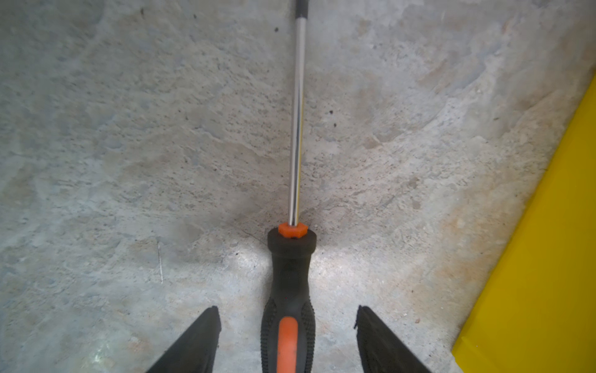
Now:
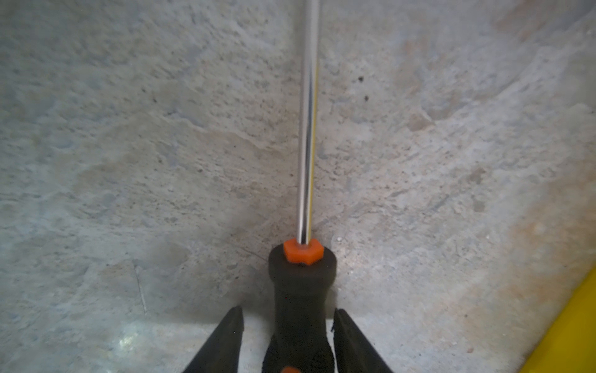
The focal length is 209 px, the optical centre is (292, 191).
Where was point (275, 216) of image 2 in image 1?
[268, 206]
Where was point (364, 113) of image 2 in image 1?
[334, 135]
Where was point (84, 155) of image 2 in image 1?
[129, 154]
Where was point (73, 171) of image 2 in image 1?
[119, 166]
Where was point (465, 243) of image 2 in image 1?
[408, 233]
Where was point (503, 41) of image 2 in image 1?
[424, 93]
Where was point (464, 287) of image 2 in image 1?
[410, 267]
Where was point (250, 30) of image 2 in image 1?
[256, 76]
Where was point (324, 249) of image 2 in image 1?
[307, 229]
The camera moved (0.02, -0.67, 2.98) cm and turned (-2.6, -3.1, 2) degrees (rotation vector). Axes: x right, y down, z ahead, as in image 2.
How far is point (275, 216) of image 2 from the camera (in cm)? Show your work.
In image 1: (268, 206)
Lens distortion: small
Without the rotation = (268, 206) rotated by (2.6, 3.1, -2) degrees = (280, 197)
Shift in y = 197 − 216 = -19 px
Pixels from centre = 197 − 191 = 6 px
Depth = (focal length × move down − pixels from centre × move ahead) ÷ shift = (209 × (-0.67) − 6 × 2.98) ÷ (-19) = (-140.03 − 17.88) ÷ (-19) = -157.91 ÷ (-19) = 8.3 cm
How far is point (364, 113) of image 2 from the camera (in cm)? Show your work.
In image 1: (334, 135)
Lens distortion: small
Without the rotation = (334, 135) rotated by (2.6, 3.1, -2) degrees = (344, 122)
Shift in x = 344 − 364 = -20 px
Pixels from centre = 344 − 292 = 52 px
Depth = (focal length × move right − pixels from centre × move ahead) ÷ shift = (209 × 0.02 − 52 × 2.98) ÷ (-20) = (4.18 − 154.96) ÷ (-20) = -150.78 ÷ (-20) = 7.5 cm
